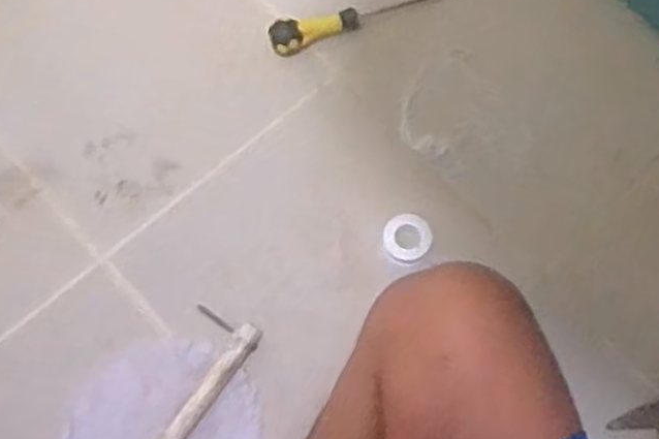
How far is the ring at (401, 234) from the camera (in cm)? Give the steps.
Endpoints: (381, 238), (432, 238)
Real size ≈ 5.1 cm
Apparent size = 432 - 381 = 51 px
Focal length ≈ 820 px
Depth = focal length * real size / apparent size = 820 * 5.1 / 51 = 82.0 cm
